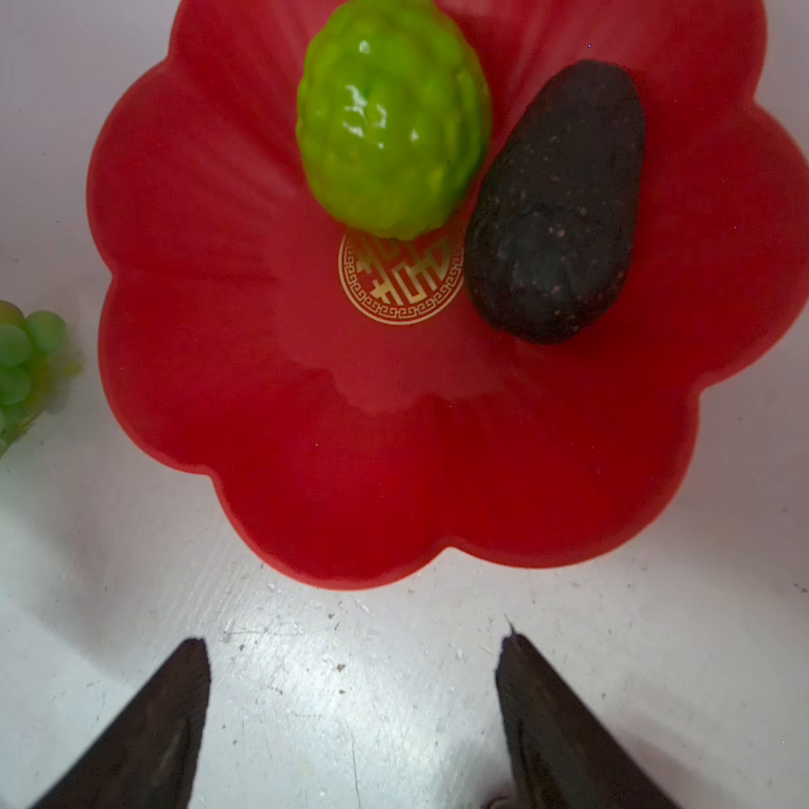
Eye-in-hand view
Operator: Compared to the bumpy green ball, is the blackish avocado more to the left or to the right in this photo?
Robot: right
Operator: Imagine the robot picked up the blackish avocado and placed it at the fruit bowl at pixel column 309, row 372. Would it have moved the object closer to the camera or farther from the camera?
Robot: farther
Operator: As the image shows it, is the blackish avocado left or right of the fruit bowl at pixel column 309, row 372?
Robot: right
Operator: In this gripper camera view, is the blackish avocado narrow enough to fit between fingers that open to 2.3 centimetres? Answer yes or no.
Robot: no
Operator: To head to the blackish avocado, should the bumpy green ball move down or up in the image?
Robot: down
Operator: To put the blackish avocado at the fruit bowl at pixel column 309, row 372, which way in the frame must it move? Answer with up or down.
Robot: down
